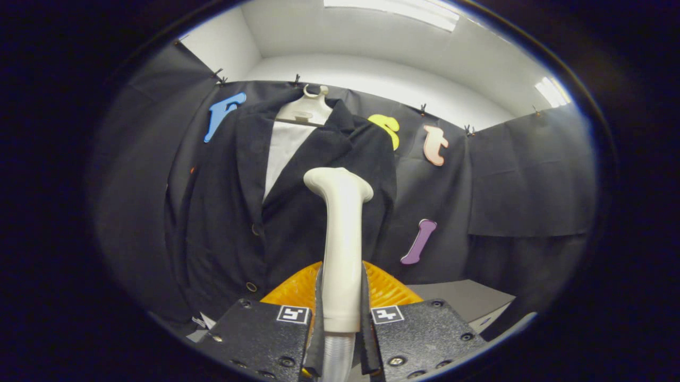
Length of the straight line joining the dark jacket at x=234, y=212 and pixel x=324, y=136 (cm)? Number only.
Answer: 21.3
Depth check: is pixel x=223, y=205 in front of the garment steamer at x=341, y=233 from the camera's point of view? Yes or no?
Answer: no
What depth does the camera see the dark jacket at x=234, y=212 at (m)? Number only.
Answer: 0.236
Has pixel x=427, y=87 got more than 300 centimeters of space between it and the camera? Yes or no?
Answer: no
